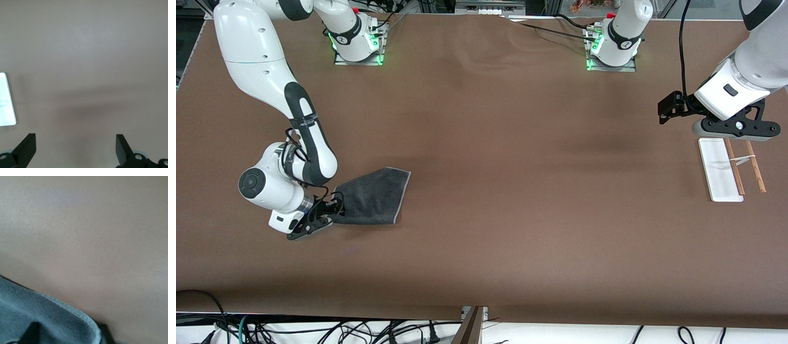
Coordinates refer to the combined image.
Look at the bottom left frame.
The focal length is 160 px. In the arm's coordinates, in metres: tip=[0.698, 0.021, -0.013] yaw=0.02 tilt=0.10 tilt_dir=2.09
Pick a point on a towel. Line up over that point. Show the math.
Towel: at (0, 313)
Spot straight below the gripper: (70, 331)
Error right in the image ~ -0.062 m
Error up in the image ~ 0.023 m
Image right, in the arm's axes = (cos(yaw), sin(yaw)) = (cos(0.02), sin(0.02)) = (1.000, 0.020)
Image up, in the arm's axes = (-sin(yaw), cos(yaw)) = (-0.020, 1.000)
Move = error right * image right + error up * image up = -0.062 * (1.000, 0.020) + 0.023 * (-0.020, 1.000) = (-0.062, 0.022) m
Goal = tip + move = (0.698, 0.021) + (-0.062, 0.022) = (0.636, 0.043) m
Length of the move = sqrt((-0.062)**2 + 0.022**2) = 0.066 m
Lined up before the move (within 0.02 m)? 0.066 >= 0.02, so no
